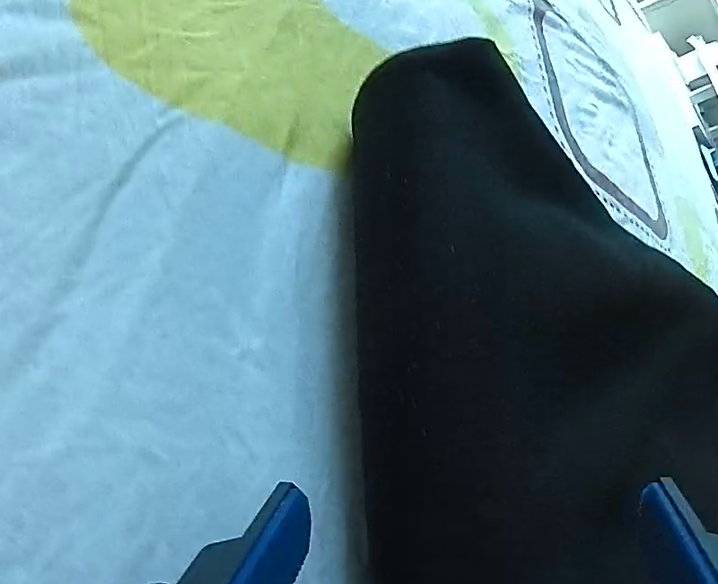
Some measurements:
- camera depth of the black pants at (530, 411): 154 millimetres
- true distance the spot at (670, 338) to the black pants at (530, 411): 112 millimetres
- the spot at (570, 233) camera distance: 193 millimetres
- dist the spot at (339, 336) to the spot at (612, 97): 474 millimetres
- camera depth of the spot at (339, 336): 164 millimetres
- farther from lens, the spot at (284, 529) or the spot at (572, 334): The spot at (572, 334)
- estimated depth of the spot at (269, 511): 102 millimetres
